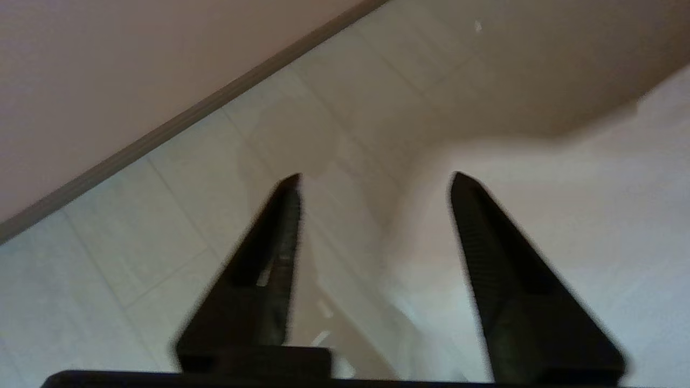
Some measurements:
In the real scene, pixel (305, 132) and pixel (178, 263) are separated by 39.2 cm, point to point.
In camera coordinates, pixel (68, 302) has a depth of 71.8 cm.
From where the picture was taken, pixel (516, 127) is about 82.3 cm away.
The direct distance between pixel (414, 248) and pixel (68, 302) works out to 72.3 cm.
